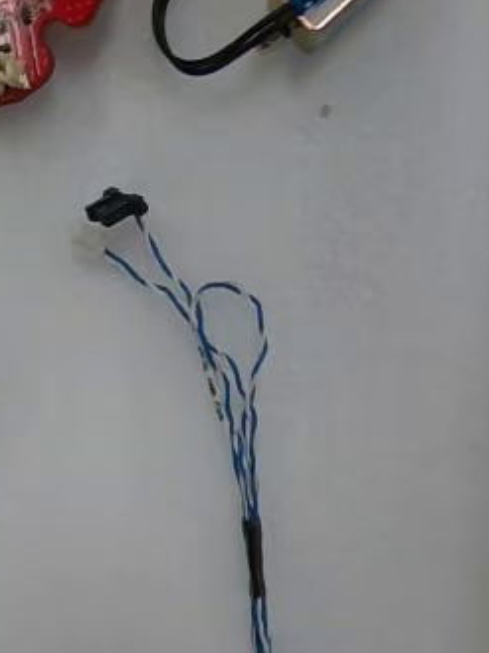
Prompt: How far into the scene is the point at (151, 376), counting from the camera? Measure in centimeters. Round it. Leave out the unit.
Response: 19

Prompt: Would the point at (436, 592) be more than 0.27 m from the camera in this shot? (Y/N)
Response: N

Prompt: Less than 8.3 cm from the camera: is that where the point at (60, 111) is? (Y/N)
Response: N

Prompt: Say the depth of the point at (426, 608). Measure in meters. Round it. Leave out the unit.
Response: 0.18

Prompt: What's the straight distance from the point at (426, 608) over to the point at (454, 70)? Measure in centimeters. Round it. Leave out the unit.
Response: 13

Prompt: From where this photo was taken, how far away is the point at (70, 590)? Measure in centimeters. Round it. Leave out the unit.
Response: 19

